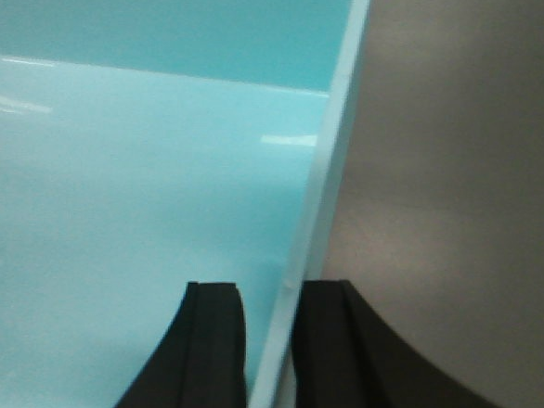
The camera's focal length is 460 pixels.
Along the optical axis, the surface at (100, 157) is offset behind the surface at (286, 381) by 0.100 m.
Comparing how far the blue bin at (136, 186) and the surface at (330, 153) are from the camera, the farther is the blue bin at (136, 186).
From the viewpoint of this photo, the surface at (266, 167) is 0.217 m away.
